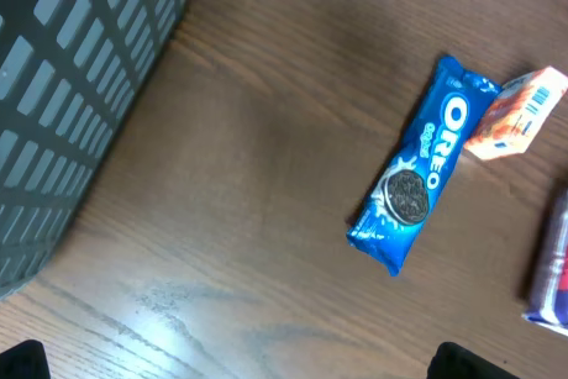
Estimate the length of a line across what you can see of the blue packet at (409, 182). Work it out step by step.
Real span ≈ 19.0 cm
Endpoints: (370, 253), (472, 72)
Span in pixels = sqrt((472 - 370)^2 + (253 - 72)^2) = 208 px
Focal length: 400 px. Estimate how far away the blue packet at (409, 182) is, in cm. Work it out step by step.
Distance from the camera = focal length * real span / span in pixels = 400 * 19.0 / 208 = 36.5 cm
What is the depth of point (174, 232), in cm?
36.4
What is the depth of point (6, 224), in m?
0.23
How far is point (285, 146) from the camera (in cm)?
37.2
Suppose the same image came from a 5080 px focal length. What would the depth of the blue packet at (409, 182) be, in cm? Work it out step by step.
Distance from the camera = focal length * real span / span in pixels = 5080 * 19.0 / 208 = 464.0 cm
